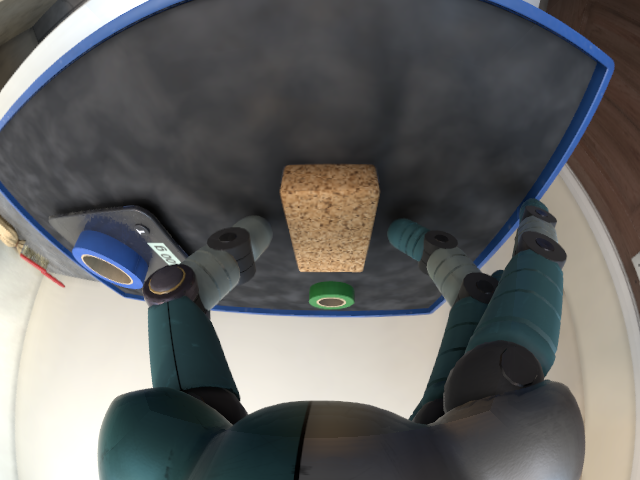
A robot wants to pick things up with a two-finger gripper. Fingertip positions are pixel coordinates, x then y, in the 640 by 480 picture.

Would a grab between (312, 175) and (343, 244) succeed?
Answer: No

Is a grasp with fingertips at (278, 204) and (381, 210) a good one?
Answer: Yes

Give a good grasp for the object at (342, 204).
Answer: [[280, 218], [381, 217]]

